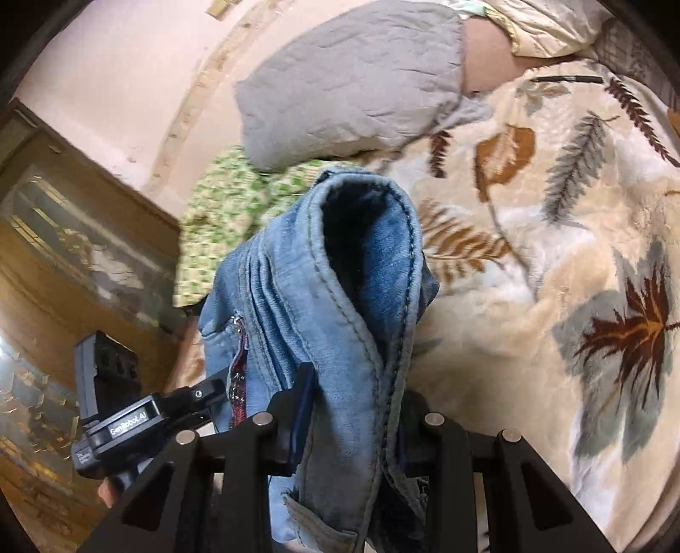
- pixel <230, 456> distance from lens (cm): 6
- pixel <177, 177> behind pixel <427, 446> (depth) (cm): 93
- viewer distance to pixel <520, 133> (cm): 23
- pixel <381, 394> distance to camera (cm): 9
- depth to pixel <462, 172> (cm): 28
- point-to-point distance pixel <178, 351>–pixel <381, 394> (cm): 124
